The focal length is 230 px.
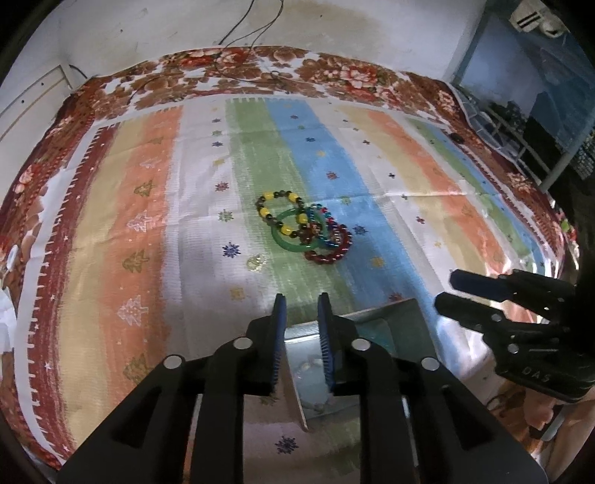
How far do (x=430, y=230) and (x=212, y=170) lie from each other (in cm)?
39.9

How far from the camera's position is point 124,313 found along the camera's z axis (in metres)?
0.196

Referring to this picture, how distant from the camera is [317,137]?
45.6 cm

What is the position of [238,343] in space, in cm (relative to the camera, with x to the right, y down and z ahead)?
(-2.3, 3.6, 7.7)

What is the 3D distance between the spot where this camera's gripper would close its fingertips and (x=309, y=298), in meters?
0.137

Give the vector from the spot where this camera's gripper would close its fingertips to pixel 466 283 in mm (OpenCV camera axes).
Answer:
(133, -5, 17)

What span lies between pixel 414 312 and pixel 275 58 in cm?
97.6

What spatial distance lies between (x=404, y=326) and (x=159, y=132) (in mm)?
571

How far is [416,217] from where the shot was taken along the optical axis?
381 mm

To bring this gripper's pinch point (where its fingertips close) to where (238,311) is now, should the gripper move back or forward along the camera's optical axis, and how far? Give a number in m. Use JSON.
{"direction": "forward", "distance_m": 0.106}

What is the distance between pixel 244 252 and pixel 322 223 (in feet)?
0.382

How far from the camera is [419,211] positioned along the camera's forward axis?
1.295ft

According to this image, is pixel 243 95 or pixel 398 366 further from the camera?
pixel 243 95

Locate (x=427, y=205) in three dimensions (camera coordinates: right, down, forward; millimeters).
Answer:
(258, -83, 413)

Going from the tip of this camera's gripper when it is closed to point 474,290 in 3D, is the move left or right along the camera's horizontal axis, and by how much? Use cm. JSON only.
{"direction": "right", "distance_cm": 13.8}

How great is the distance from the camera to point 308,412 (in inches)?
7.37

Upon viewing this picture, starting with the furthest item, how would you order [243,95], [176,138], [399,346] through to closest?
1. [243,95]
2. [176,138]
3. [399,346]

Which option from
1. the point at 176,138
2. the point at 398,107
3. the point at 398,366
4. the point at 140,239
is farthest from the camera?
the point at 398,107

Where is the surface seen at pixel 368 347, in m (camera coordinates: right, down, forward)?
(0.024, 0.036, 0.073)

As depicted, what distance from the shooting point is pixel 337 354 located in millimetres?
72

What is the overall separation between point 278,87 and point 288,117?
0.231 meters

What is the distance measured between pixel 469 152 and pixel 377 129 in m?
0.502

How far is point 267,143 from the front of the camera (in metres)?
0.414

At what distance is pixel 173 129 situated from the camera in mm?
397

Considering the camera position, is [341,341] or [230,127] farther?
[230,127]

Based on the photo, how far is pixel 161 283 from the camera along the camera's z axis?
0.230 meters

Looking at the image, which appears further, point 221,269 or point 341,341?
point 221,269
